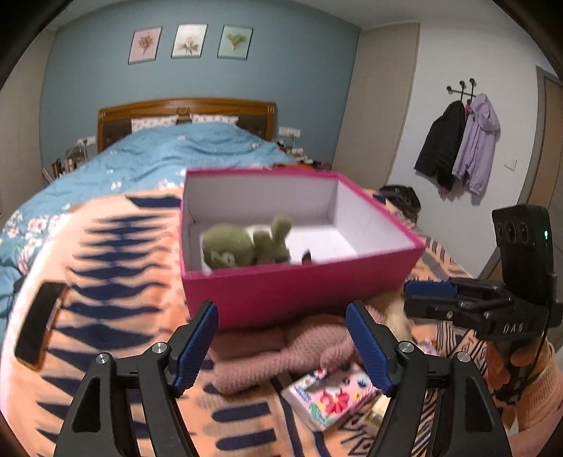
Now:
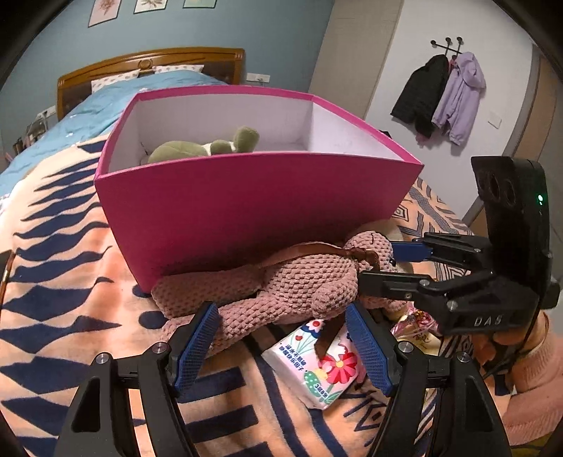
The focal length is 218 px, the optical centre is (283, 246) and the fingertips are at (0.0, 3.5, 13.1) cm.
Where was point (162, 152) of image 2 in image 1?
[215, 235]
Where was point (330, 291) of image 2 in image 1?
[333, 351]
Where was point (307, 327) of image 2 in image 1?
[313, 373]
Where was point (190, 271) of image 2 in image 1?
[235, 333]
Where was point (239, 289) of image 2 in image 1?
[268, 346]
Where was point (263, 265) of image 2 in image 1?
[287, 331]
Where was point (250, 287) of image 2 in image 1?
[276, 345]
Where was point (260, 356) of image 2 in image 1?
[280, 393]
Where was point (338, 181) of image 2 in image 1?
[352, 277]
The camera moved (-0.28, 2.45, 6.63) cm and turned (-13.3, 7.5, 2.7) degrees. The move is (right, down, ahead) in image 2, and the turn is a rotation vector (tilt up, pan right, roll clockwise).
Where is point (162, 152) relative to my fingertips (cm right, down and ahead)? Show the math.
Same point in image 1: (215, 235)
Lens distortion: too large to triangulate
Depth ≈ 16.8 cm
Right of the camera ≈ -11.4 cm
Down from the camera ≈ -9.0 cm
Offset = (right, down, depth) − fingertips = (-11.4, -9.0, 16.8) − (0.0, 3.5, 13.1) = (-11.4, -12.5, 3.7) cm
If I closed now, would that point be between the fingertips? no
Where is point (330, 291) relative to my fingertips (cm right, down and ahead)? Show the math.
Same point in image 1: (333, 351)
Lens distortion: too large to triangulate
Depth ≈ 12.2 cm
Right of the camera = (x − centre x) × depth / focal length = (330 − 283) × 12.2 / 218 = 2.6 cm
Down from the camera = (y − centre y) × depth / focal length = (291 − 246) × 12.2 / 218 = 2.5 cm
Offset = (right, down, depth) − fingertips = (2.6, 2.5, 12.2) − (0.0, 3.5, 13.1) = (2.6, -1.0, -0.9) cm
If I closed now, would that point be between the fingertips? maybe
